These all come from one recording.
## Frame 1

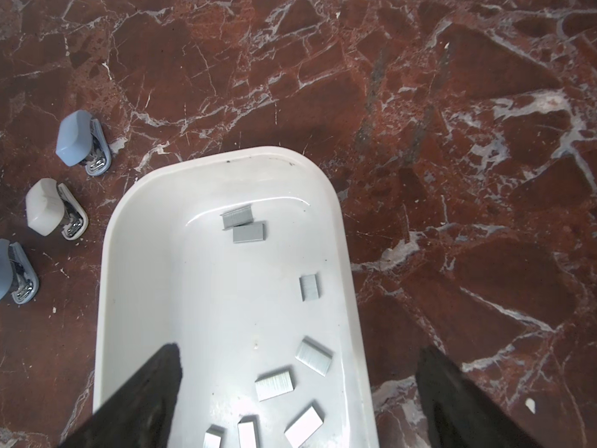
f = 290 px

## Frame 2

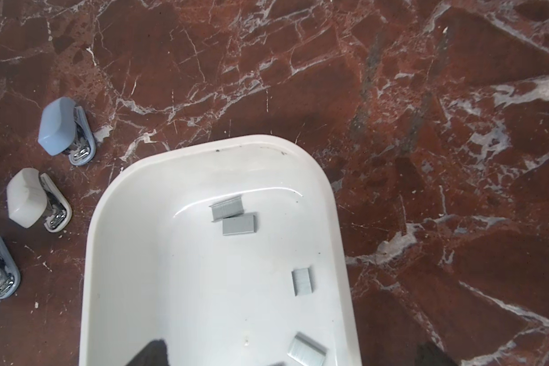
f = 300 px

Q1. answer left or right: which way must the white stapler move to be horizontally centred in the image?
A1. Right

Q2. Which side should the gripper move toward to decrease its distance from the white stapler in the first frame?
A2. Left

